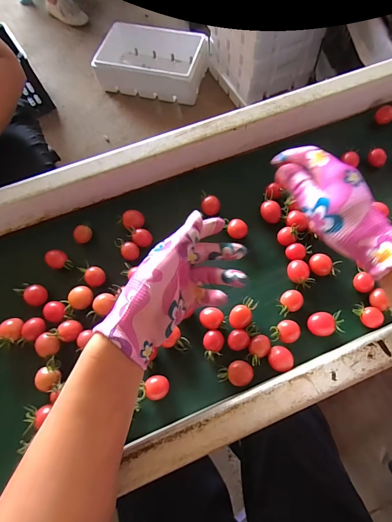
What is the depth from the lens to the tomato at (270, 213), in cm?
41.9
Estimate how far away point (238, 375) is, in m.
0.34
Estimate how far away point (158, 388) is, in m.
0.33
